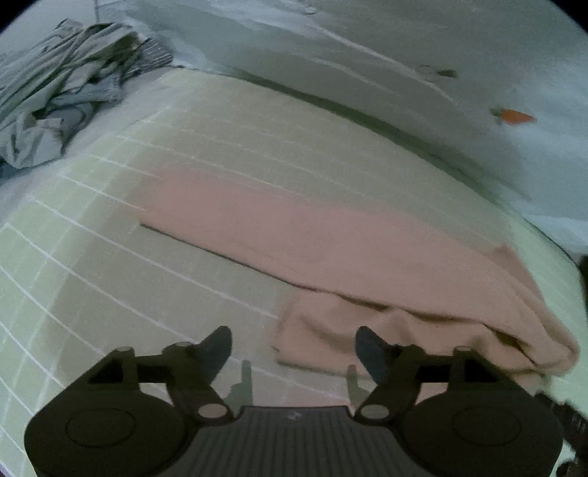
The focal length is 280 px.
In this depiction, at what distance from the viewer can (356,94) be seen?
34.8cm

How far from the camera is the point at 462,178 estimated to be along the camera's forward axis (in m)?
0.401

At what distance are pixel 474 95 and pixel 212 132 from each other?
1.178 ft

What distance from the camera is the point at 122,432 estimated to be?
1.75 inches

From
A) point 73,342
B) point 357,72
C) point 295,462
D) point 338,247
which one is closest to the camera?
point 295,462

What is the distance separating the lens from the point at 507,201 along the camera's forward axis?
16.30 inches

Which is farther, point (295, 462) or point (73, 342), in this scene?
point (73, 342)

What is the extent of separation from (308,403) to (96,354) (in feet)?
0.564

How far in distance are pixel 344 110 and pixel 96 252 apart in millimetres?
405

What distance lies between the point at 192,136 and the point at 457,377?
0.357 metres

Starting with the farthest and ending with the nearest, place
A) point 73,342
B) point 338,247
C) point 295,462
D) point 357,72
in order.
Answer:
point 357,72, point 338,247, point 73,342, point 295,462

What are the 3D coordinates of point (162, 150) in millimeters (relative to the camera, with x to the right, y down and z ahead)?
(-157, -138, 284)

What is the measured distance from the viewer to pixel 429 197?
34.4 centimetres

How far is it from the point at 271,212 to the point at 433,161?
0.320 metres

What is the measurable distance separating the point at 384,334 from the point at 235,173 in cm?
22.7

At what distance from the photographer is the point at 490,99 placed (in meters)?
0.244

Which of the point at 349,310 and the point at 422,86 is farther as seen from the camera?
the point at 422,86

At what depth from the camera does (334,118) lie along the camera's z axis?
1.286 feet

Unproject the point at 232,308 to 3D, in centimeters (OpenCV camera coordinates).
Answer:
(-4.8, 3.6, 21.3)

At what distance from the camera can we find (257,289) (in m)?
0.225

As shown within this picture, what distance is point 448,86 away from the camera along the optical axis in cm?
26.2

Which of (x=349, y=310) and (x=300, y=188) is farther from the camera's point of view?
(x=300, y=188)

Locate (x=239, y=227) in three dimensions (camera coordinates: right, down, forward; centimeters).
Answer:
(-4.9, -3.4, 25.2)
